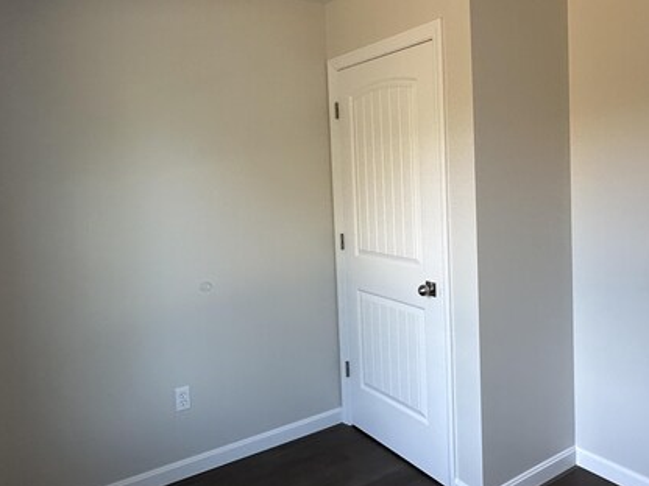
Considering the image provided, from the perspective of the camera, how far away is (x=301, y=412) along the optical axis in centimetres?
308

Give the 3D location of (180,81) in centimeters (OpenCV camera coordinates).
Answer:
(-66, -75, 256)

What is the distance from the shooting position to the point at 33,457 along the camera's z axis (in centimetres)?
246

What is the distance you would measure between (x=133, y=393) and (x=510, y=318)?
1.69 m

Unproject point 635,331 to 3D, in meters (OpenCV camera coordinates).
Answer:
(1.31, 0.37, 2.23)

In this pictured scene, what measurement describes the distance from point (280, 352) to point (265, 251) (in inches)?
21.4

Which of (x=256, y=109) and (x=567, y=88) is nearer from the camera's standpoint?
(x=567, y=88)

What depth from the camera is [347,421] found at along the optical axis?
318 centimetres

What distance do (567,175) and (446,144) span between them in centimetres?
63

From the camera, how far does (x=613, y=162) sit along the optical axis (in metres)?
2.21

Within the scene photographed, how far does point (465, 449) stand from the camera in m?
2.34

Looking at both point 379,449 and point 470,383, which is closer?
point 470,383

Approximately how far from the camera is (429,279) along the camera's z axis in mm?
2406

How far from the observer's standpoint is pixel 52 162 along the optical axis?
2359mm

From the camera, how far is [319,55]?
291 cm

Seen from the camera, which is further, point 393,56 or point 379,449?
point 379,449

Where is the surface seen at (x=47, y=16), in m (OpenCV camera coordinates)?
(-1.11, -0.93, 2.29)

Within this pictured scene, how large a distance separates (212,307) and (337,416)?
1.00 meters

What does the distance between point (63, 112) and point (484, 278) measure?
1851 millimetres

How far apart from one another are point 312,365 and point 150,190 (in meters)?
1.27

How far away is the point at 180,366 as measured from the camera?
8.89 feet
